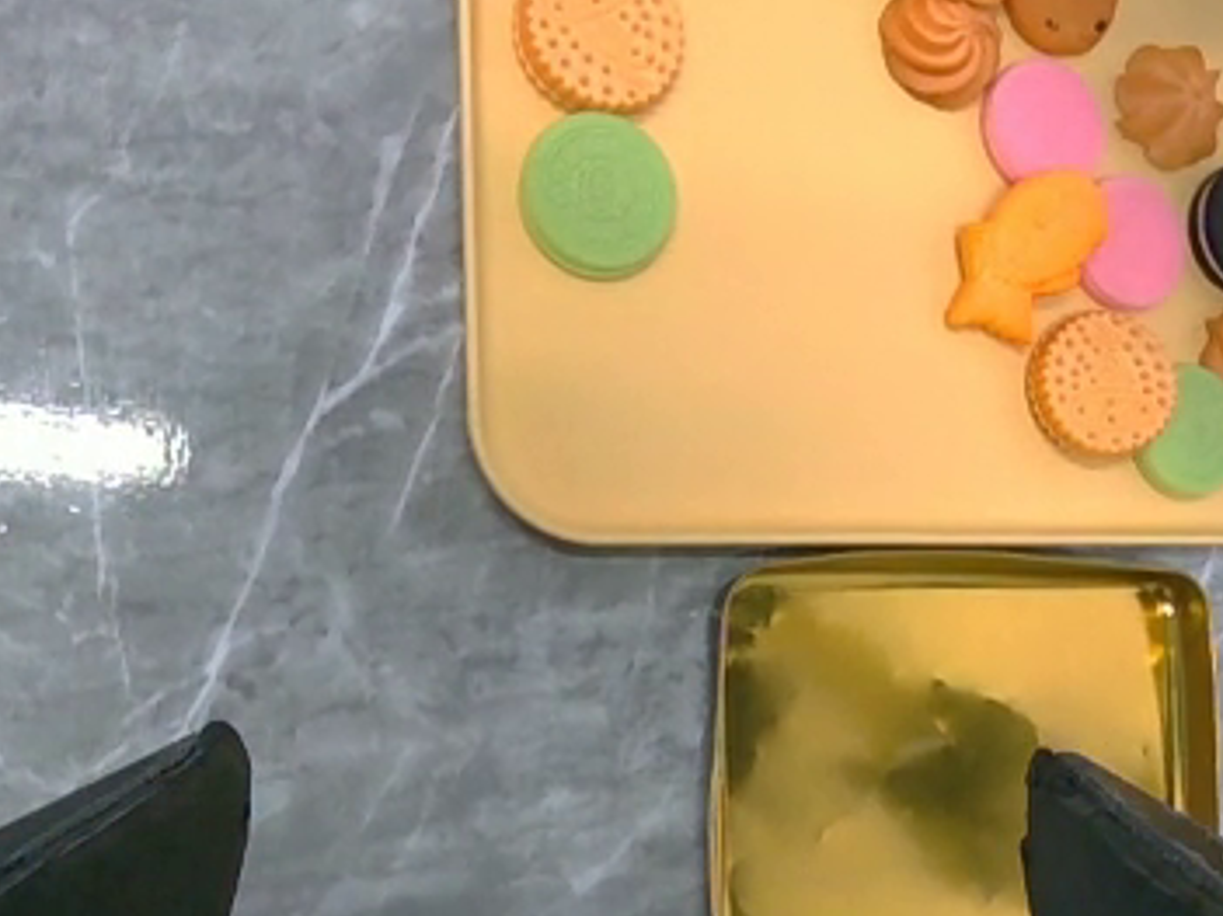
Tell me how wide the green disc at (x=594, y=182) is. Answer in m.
0.044 m.
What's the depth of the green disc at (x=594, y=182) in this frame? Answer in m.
0.377 m.
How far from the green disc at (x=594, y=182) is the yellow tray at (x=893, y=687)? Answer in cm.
17.1 cm.
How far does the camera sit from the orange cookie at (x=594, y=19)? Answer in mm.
376 mm.
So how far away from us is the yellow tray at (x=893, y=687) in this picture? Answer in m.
0.414 m.
